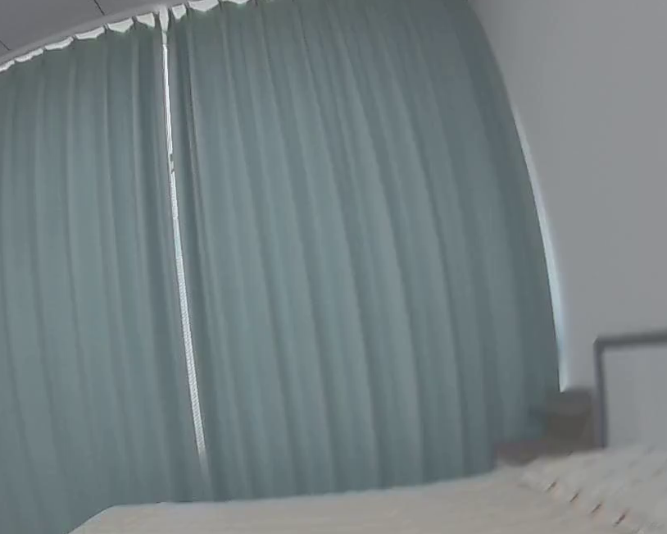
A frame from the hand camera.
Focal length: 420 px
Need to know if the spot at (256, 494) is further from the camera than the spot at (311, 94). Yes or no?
no
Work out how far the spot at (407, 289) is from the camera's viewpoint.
about 1.84 m
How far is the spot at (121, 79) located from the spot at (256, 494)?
about 2.15 m
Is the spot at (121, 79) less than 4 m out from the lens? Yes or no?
yes
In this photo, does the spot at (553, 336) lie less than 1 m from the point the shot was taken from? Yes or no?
no
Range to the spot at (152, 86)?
about 2.04 m
